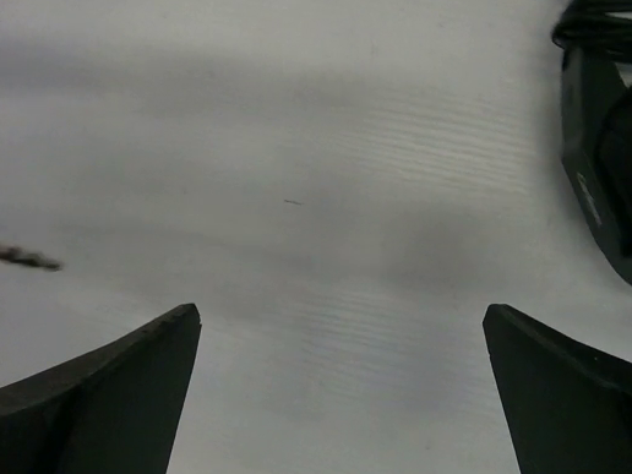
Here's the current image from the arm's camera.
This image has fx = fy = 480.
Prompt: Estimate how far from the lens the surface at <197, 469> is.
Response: 281 millimetres

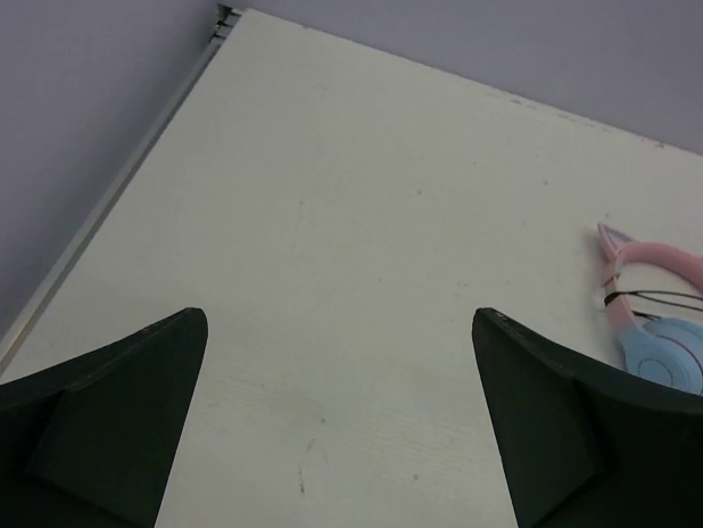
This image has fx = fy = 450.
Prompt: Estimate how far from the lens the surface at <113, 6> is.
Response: 431 millimetres

